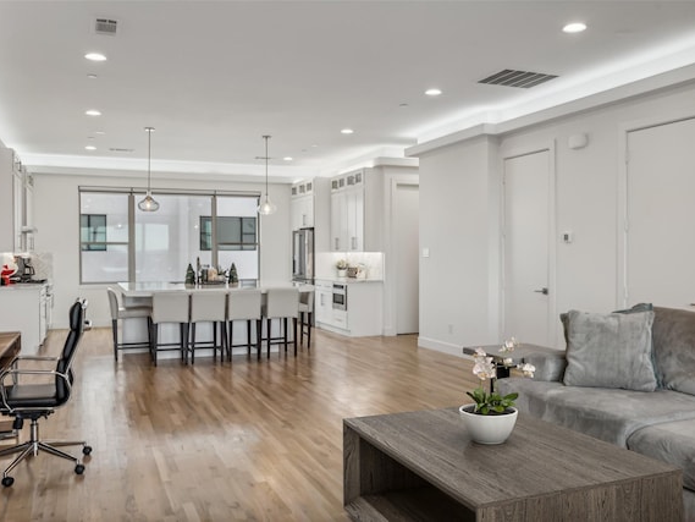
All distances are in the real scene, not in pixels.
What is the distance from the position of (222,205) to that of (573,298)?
771cm

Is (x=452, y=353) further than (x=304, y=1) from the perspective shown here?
Yes

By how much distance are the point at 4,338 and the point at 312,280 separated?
23.6ft

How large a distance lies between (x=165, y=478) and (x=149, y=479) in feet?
0.29

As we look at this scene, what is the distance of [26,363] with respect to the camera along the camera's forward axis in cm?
751

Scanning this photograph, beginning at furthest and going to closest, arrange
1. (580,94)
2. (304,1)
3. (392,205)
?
(392,205) > (580,94) > (304,1)

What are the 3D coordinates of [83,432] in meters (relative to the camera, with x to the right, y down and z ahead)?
(-1.96, 1.27, 4.55)

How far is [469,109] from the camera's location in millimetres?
7041

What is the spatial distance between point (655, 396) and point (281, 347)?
5.69m

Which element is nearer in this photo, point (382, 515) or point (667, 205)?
point (382, 515)

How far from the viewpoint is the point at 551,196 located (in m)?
6.31

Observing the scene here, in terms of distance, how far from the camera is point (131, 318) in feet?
25.3

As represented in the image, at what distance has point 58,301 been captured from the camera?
35.5ft

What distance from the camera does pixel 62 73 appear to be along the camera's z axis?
5596mm

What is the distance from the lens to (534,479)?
7.28 feet

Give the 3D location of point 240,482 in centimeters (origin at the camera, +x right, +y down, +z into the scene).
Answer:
(-62, 129, 354)

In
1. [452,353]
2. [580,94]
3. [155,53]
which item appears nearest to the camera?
[155,53]

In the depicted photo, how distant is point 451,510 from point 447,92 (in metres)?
4.63

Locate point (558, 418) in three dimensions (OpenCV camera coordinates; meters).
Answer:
(1.22, 0.91, 3.47)

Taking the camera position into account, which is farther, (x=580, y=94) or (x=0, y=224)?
(x=0, y=224)

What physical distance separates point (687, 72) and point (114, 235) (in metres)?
9.59

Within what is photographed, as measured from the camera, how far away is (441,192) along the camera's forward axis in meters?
8.02

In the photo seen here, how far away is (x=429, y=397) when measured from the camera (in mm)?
5536
